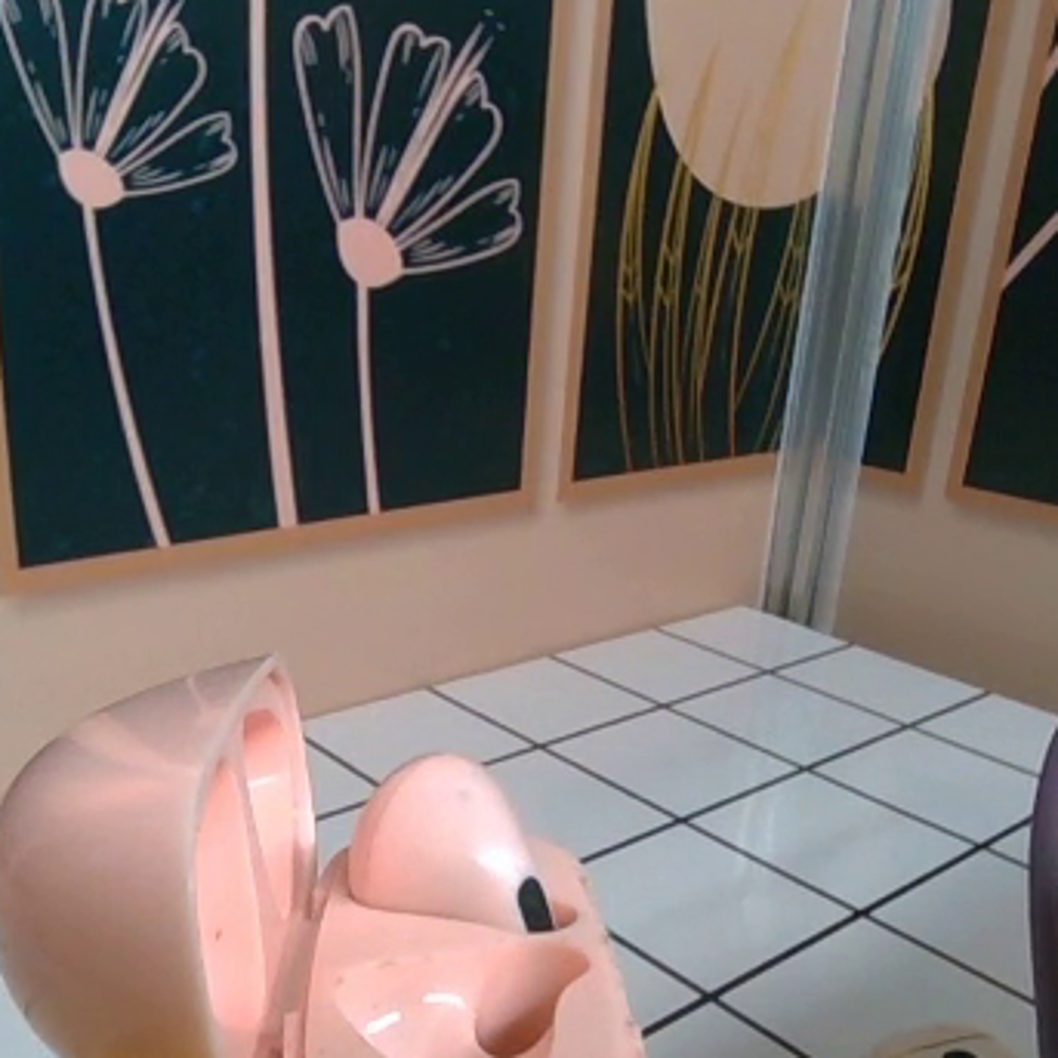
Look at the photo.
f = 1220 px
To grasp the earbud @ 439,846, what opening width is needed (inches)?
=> About 0.5 inches
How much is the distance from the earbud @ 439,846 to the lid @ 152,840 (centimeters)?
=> About 2.4 centimeters
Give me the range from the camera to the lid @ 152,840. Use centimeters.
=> About 6.8 centimeters
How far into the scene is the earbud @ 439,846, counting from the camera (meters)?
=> About 0.085 meters
